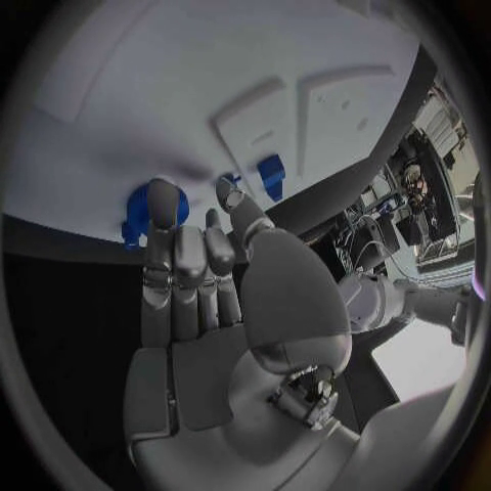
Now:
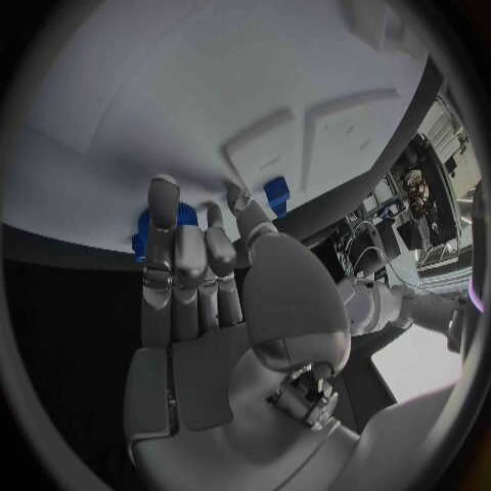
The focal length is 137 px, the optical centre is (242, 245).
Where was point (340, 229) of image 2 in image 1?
[338, 224]
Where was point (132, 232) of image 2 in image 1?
[121, 219]
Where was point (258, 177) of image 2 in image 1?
[251, 155]
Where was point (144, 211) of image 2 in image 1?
[132, 194]
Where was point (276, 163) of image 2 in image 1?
[270, 138]
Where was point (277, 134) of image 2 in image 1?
[268, 104]
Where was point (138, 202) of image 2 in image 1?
[126, 185]
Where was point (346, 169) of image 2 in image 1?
[344, 153]
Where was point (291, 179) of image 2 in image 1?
[286, 158]
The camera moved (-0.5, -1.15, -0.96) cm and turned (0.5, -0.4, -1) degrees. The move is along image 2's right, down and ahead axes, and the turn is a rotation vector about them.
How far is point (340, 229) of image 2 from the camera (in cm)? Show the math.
Match in image 1: (338, 224)
Lens distortion: too large to triangulate
Estimated depth: about 123.1 cm
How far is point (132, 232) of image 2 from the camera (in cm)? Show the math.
Match in image 1: (121, 219)
Lens distortion: too large to triangulate
Estimated depth: about 11.9 cm
